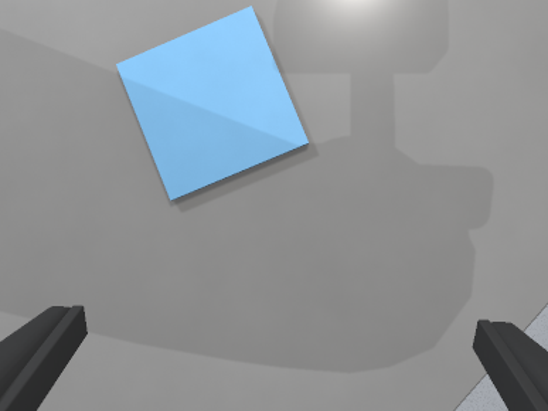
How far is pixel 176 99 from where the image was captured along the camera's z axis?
28.4cm

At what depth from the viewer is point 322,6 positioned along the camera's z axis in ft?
0.929

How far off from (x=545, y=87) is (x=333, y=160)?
141mm

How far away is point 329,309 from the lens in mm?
286

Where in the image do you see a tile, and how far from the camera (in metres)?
[211, 104], 0.283 metres

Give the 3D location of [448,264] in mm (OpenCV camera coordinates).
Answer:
(110, 37, 281)

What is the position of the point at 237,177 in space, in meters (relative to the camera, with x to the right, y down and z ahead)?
(-0.024, -0.018, 0.288)

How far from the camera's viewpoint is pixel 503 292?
0.915 feet

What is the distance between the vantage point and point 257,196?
0.288 m

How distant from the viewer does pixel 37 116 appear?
29.6cm

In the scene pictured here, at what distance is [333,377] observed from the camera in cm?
28.6

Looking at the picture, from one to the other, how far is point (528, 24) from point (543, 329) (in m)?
0.855

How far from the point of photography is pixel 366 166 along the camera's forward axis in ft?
0.929

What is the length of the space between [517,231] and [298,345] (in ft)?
0.511

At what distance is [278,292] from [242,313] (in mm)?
27
